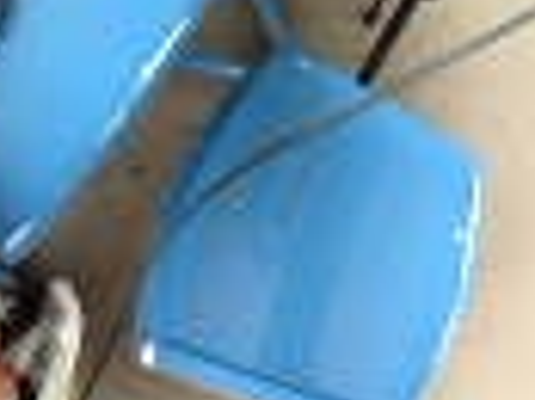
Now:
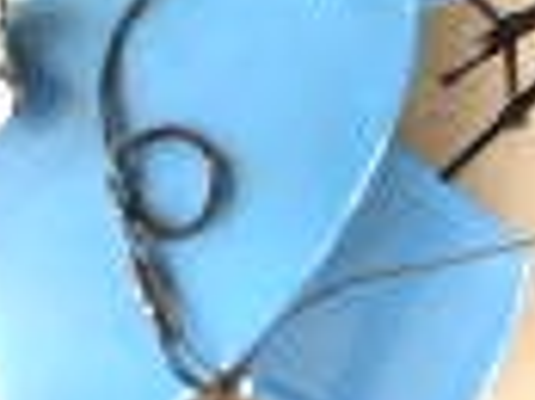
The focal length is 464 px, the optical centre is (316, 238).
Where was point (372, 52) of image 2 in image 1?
out of view
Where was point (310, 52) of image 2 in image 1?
out of view
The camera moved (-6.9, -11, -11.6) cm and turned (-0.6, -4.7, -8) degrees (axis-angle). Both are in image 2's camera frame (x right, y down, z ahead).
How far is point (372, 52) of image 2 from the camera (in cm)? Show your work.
Same point in image 1: out of view, so can't triangulate
Depth by eye ≈ 38.8 cm
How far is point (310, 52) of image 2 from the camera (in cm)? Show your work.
Same point in image 1: out of view, so can't triangulate
Depth by eye ≈ 36.7 cm
